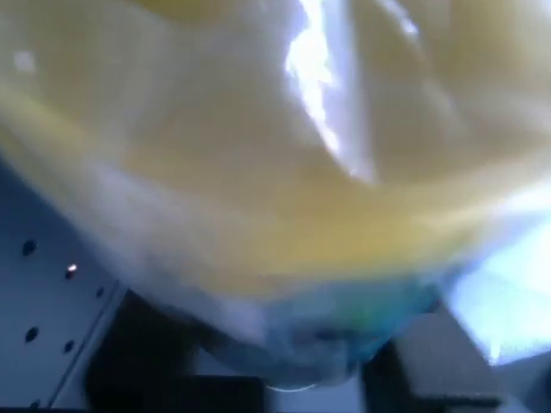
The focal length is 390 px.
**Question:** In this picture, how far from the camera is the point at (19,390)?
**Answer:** Roughly 132 millimetres.

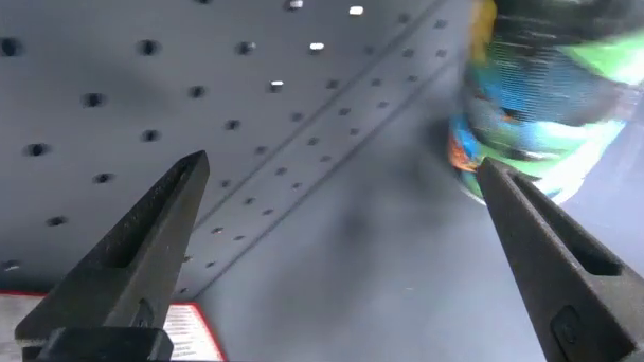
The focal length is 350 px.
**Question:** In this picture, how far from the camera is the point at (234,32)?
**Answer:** Roughly 133 millimetres.

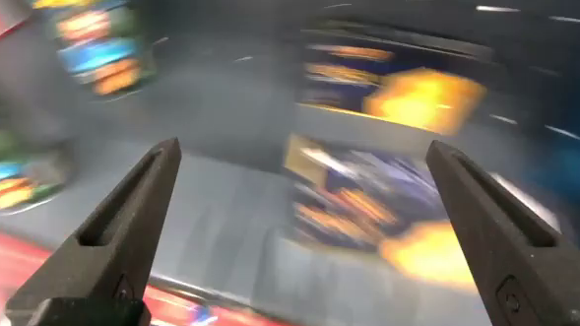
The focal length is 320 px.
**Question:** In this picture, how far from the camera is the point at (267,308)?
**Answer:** Roughly 269 millimetres.

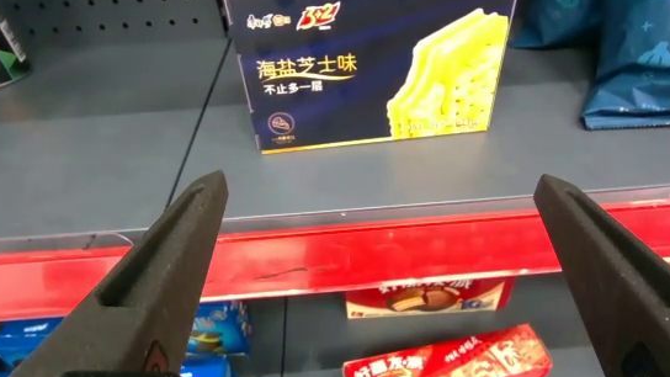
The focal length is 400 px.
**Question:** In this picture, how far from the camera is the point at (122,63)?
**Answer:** Roughly 414 millimetres.

